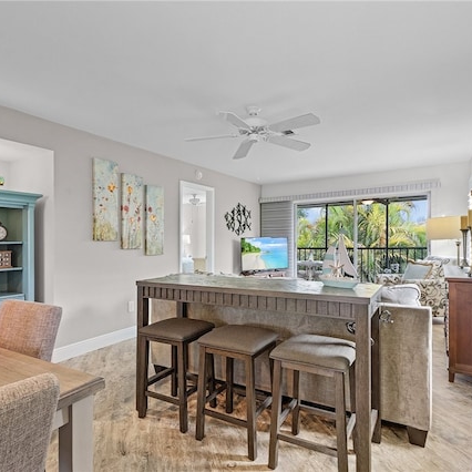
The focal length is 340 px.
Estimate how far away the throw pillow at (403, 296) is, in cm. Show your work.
Edge pixels: (380, 295), (421, 295)
Actual size ≈ 27.2 cm
Apparent size = 421 - 380 = 41 px
Distance from the camera = focal length · actual size / apparent size = 340 · 27.2 / 41 = 225.6 cm
